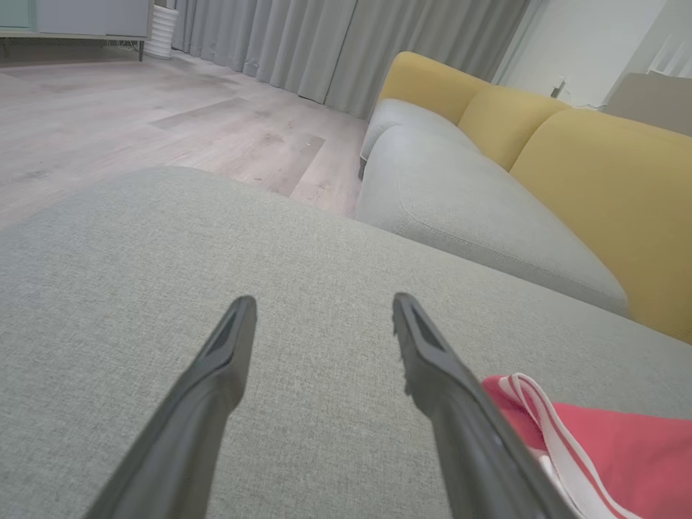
Length of the straight line joining pixel (646, 192) and the garment located at (639, 454)? In centimetres, please. Return JSON. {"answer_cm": 89.8}
What is the depth value of pixel (188, 90)? In centimetres, please. Return JSON. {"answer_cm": 230.4}
Could you estimate how far pixel (504, 286) is from the camera? In centimetres, please. Return JSON. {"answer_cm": 45.9}
